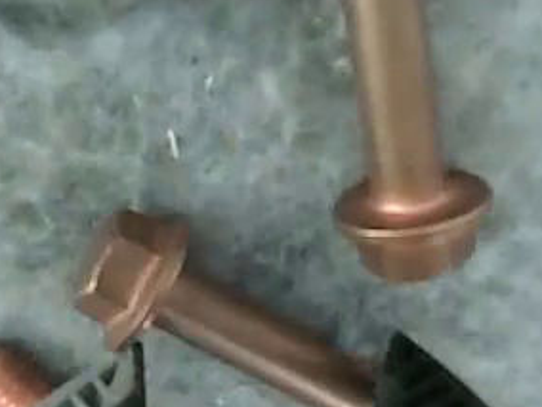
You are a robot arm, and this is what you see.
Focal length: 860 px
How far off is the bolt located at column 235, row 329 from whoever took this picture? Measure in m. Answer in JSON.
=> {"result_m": 0.123}
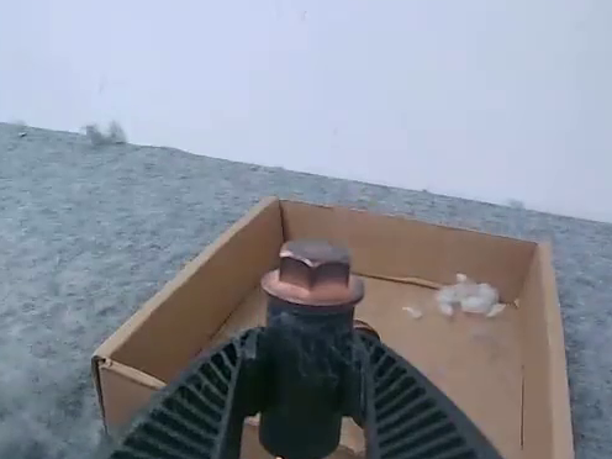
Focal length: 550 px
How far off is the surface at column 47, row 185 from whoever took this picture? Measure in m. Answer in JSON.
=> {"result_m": 0.470}
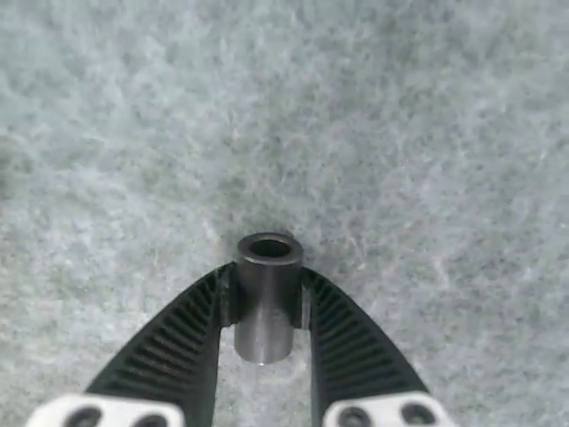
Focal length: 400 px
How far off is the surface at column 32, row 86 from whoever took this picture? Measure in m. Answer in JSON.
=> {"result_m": 0.109}
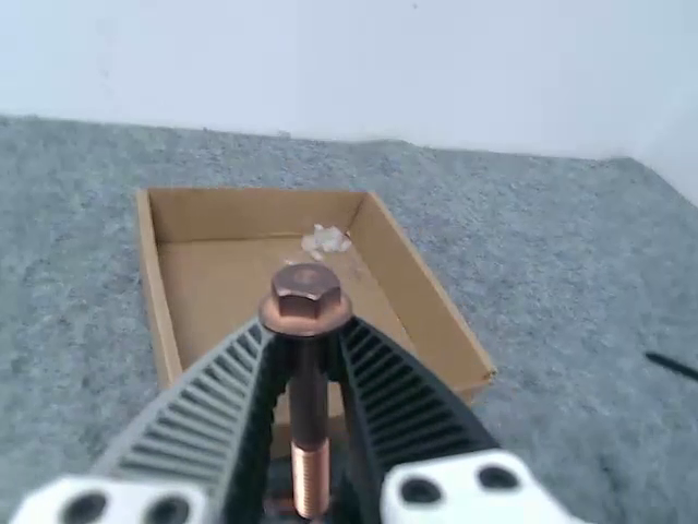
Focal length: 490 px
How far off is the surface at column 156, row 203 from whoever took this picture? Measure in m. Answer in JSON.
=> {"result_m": 0.331}
